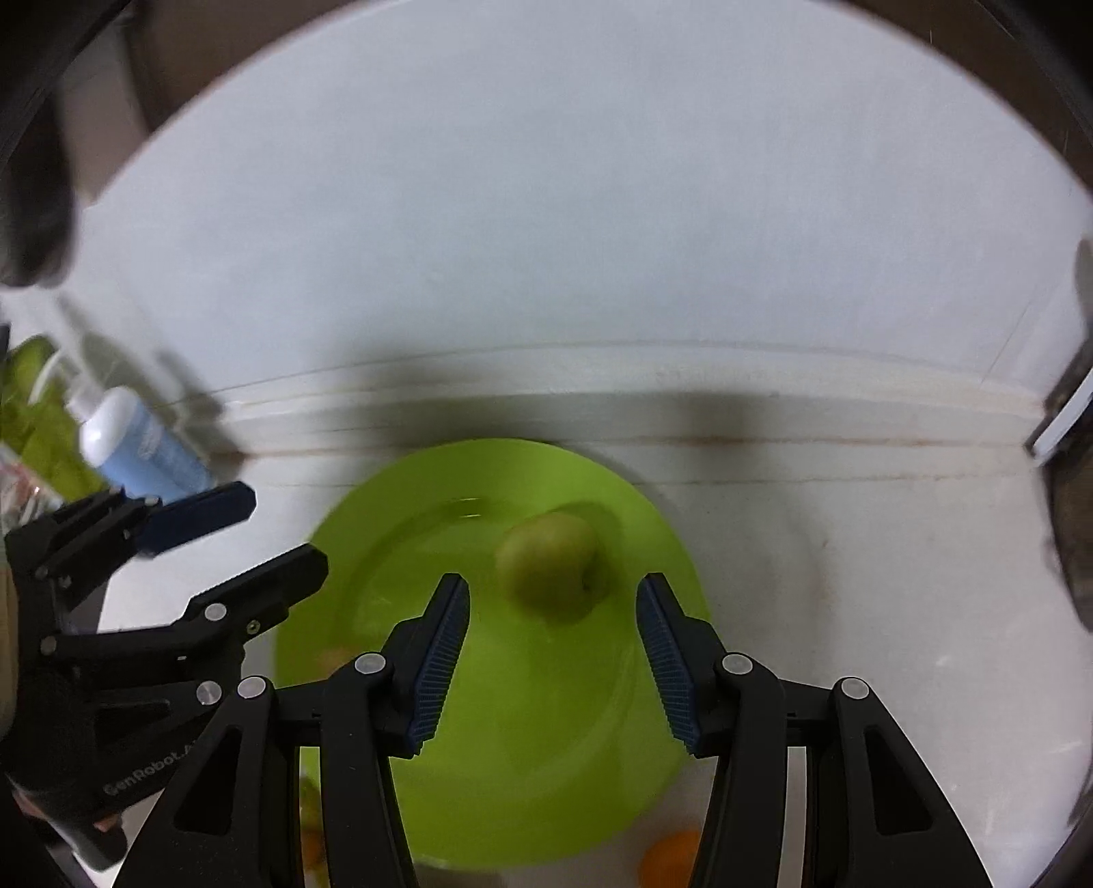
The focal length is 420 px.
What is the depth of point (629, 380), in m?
0.217
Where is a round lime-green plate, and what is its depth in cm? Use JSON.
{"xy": [552, 747], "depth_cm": 16.0}
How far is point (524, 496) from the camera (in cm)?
22.3
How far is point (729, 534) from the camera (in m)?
0.213
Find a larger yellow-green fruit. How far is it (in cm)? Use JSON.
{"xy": [548, 559], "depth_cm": 17.2}
